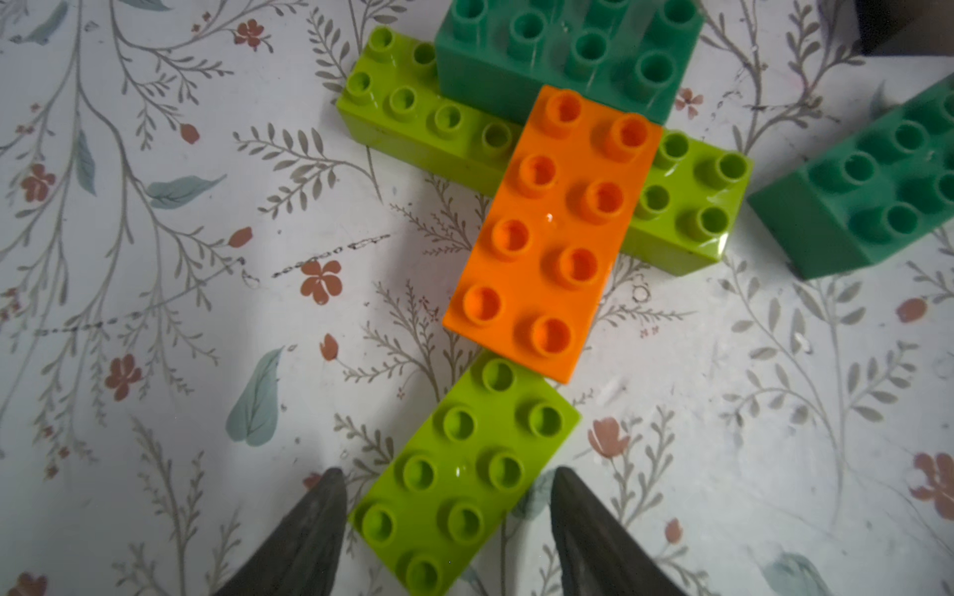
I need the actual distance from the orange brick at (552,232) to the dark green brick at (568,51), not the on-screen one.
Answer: 0.048 metres
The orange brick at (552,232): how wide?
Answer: 0.032 metres
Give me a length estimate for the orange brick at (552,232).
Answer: 0.064 metres
